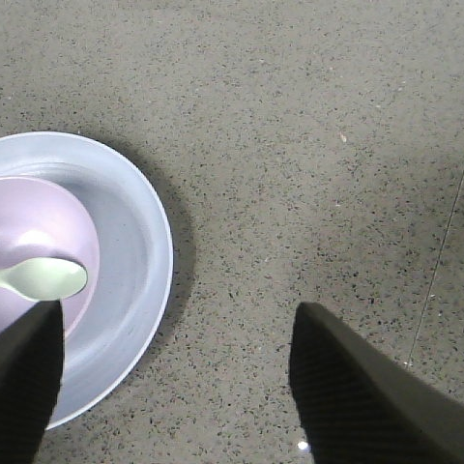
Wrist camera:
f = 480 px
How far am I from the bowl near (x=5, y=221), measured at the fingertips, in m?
0.273 metres
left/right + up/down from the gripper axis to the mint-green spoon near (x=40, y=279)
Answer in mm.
left: 97 millimetres / down: 91 millimetres
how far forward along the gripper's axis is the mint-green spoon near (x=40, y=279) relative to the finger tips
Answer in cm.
19.9 centimetres
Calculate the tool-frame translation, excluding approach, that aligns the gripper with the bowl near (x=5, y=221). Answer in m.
left: 0.128 metres / down: 0.060 metres
